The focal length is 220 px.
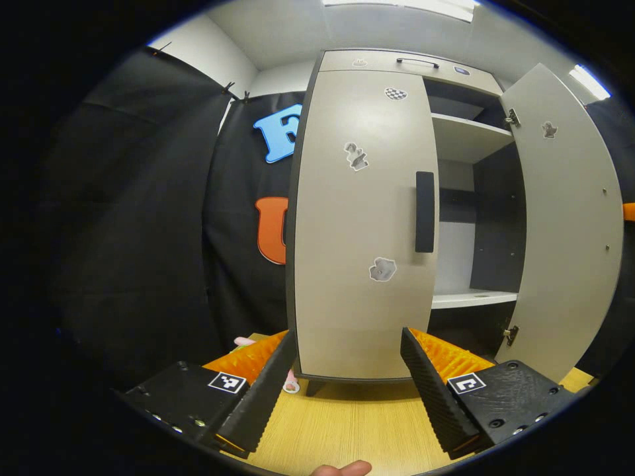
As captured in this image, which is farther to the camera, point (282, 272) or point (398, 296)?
point (282, 272)

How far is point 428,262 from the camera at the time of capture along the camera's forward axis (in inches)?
11.88

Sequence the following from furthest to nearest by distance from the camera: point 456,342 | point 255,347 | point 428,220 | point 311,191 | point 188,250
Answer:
point 188,250
point 456,342
point 311,191
point 428,220
point 255,347

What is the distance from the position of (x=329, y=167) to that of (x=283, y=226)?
470mm

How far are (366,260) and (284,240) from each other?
49.1 centimetres

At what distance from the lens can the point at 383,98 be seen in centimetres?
30.6

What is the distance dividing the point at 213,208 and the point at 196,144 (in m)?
0.299

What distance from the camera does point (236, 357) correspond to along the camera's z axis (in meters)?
0.096

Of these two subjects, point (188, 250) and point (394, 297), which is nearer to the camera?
point (394, 297)

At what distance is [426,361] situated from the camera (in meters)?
0.084

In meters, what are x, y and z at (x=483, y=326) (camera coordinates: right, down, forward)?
(0.453, 0.290, 0.406)

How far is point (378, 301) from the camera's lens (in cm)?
31.9

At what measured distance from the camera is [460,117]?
1.445 feet

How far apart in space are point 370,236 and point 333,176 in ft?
0.405

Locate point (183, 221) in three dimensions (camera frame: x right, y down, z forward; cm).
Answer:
(-47.2, -6.7, 63.0)

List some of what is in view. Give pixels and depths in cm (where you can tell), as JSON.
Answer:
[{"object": "wooden table", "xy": [344, 430]}, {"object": "dark vertical handle", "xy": [424, 211], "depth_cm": 27.4}, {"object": "beige double-door shoe cabinet", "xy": [357, 59]}]

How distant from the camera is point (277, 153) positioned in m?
0.776

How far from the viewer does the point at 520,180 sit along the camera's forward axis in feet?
0.948
